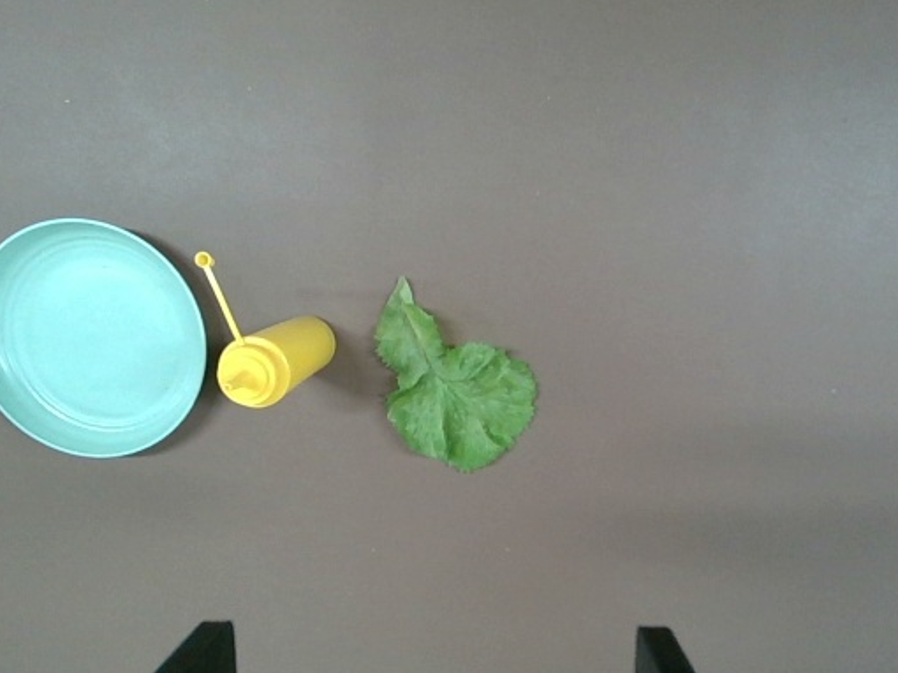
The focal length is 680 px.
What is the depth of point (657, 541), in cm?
60.7
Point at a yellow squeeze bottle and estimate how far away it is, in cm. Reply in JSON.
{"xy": [261, 365], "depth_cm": 43.1}
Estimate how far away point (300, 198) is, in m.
0.554
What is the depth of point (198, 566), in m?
0.622
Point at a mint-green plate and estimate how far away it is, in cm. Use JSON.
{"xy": [85, 330], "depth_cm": 57.6}
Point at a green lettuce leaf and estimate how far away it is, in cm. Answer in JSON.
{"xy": [460, 404], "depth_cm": 57.6}
